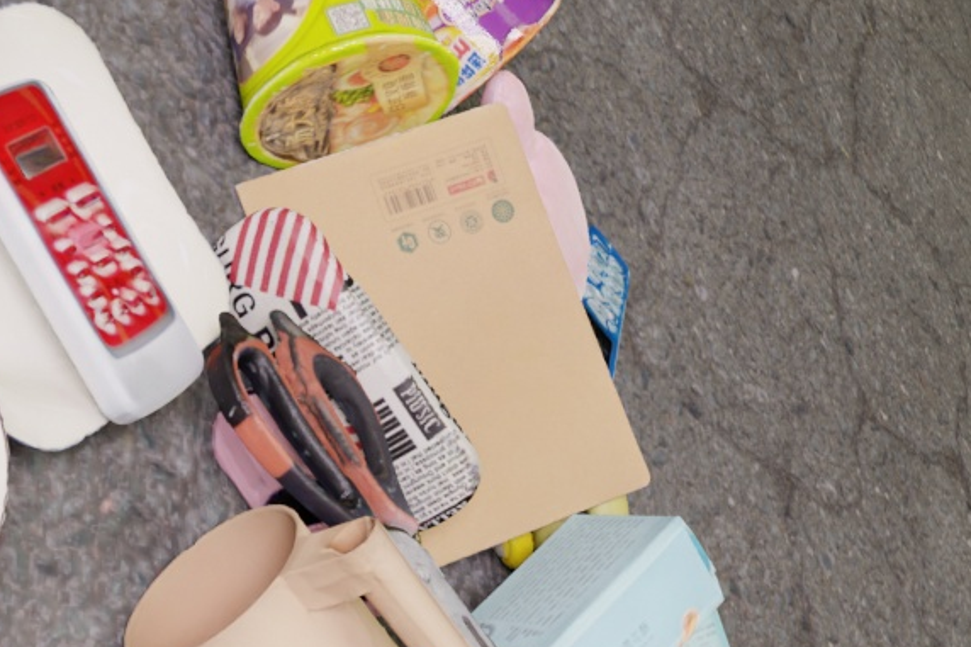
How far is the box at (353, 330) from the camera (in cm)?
69.8
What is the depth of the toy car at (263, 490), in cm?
68.1
